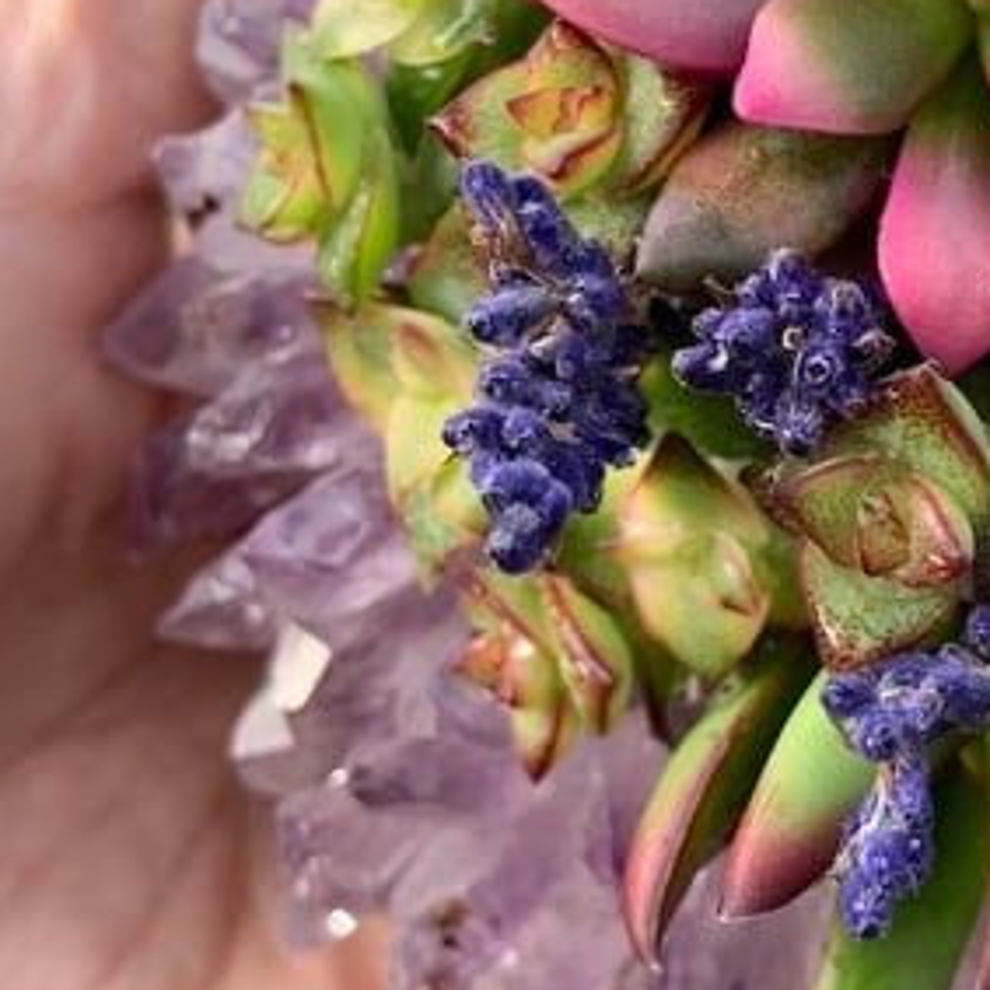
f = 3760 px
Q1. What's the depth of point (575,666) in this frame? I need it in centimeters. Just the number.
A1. 28

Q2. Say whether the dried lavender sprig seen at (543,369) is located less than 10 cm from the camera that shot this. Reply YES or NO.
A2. NO.

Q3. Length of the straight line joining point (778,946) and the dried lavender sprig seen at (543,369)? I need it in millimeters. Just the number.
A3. 59

